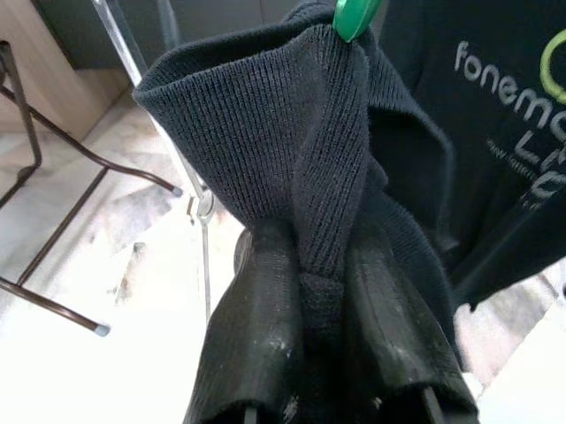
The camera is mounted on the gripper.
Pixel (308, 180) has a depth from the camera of 8 cm.
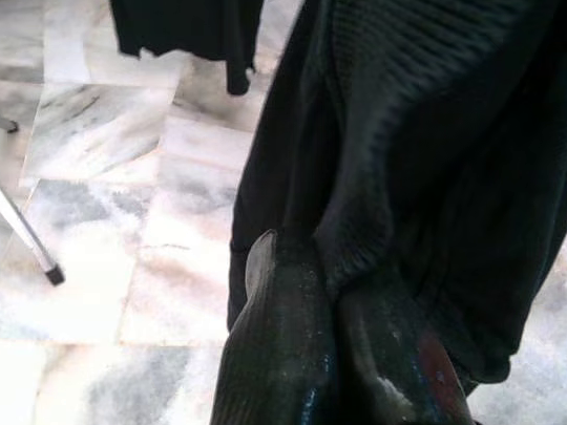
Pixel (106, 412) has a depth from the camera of 71 cm.
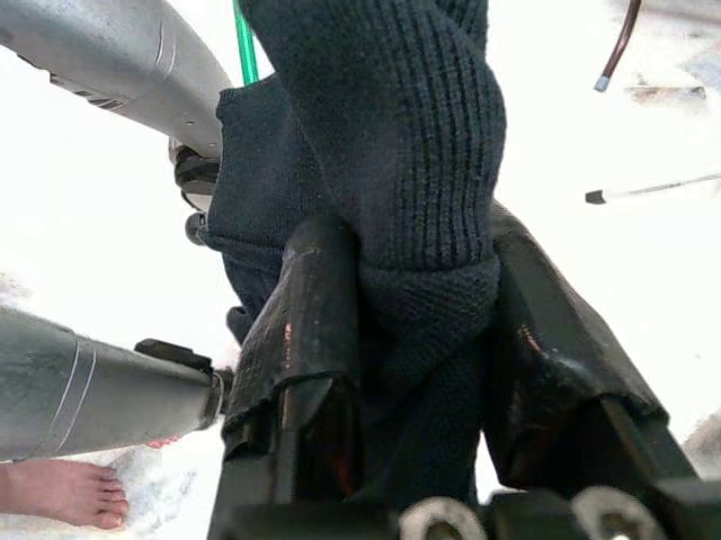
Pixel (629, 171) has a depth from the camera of 98 cm.
